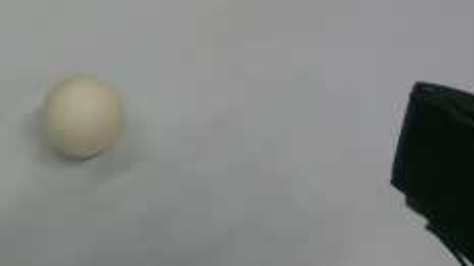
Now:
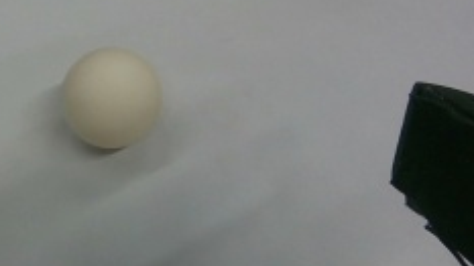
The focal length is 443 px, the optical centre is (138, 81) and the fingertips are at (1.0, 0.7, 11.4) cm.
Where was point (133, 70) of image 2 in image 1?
[100, 91]
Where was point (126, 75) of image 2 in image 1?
[94, 96]
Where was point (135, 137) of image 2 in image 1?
[104, 146]
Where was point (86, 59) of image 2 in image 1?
[60, 85]
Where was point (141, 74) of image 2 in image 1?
[106, 94]
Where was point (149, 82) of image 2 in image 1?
[113, 100]
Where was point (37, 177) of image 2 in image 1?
[23, 186]
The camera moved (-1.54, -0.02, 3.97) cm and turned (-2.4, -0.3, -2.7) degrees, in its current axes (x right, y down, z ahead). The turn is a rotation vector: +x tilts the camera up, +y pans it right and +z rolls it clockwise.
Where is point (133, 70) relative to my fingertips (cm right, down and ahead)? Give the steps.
In image 1: (100, 91)
Lens distortion: small
With the camera's turn undone = (100, 91) rotated by (2.4, 0.3, 2.7) degrees = (102, 71)
Disparity in x = 102 − 133 = -31 px
Pixels from centre = 102 − 138 = -36 px
Depth = (focal length × move right − pixels from centre × move ahead) ÷ disparity = (443 × (-1.54) − (-36) × 3.97) ÷ (-31) = (-682.22 − (-142.92)) ÷ (-31) = -539.3 ÷ (-31) = 17.4 cm
Right of the camera = (x − centre x) × depth ÷ focal length = (133 − 138) × 17.4 ÷ 443 = -0.2 cm
Down from the camera = (y − centre y) × depth ÷ focal length = (70 − 81) × 17.4 ÷ 443 = -0.4 cm
Offset = (right, down, depth) − fingertips = (-0.2, -0.4, 17.4) − (1.0, 0.7, 11.4) = (-1.2, -1.1, 6.0) cm
If I closed now, would that point be between the fingertips? no
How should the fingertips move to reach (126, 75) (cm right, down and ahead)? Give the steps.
In image 1: (94, 96)
Lens distortion: small
With the camera's turn undone = (94, 96) rotated by (2.4, 0.3, 2.7) degrees = (96, 75)
Disparity in x = 96 − 126 = -30 px
Pixels from centre = 96 − 138 = -42 px
Depth = (focal length × move right − pixels from centre × move ahead) ÷ disparity = (443 × (-1.54) − (-42) × 3.97) ÷ (-30) = (-682.22 − (-166.74)) ÷ (-30) = -515.48 ÷ (-30) = 17.2 cm
Right of the camera = (x − centre x) × depth ÷ focal length = (126 − 138) × 17.2 ÷ 443 = -0.5 cm
Down from the camera = (y − centre y) × depth ÷ focal length = (75 − 81) × 17.2 ÷ 443 = -0.2 cm
Offset = (right, down, depth) − fingertips = (-0.5, -0.2, 17.2) − (1.0, 0.7, 11.4) = (-1.5, -0.9, 5.8) cm
If I closed now, would that point be between the fingertips? no
